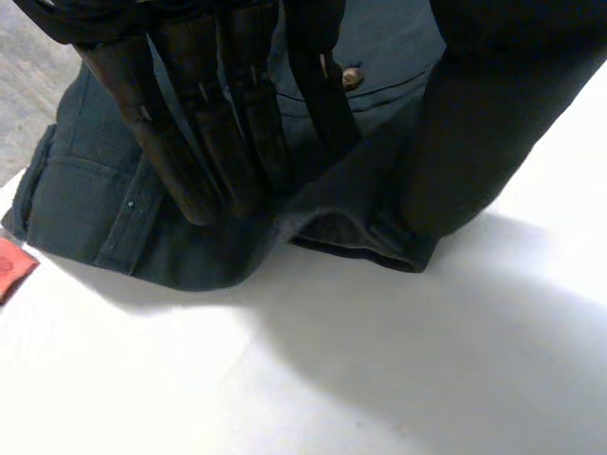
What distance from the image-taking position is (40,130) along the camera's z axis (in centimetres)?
51.7

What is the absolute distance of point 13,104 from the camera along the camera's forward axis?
491 millimetres

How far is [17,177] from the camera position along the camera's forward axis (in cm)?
50.0

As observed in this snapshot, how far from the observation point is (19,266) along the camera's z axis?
0.255 meters

